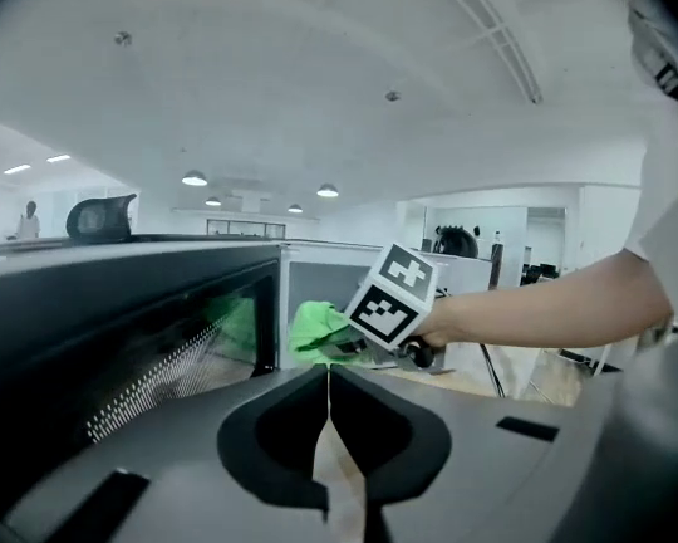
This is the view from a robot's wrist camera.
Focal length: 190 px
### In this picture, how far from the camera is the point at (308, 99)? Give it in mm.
~2324 mm

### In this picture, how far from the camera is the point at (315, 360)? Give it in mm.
~280 mm

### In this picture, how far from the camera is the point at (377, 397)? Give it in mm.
~69 mm

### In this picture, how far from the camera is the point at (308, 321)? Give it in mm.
~280 mm

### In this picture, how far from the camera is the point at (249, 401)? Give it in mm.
~59 mm

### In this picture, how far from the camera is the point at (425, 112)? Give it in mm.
~2333 mm

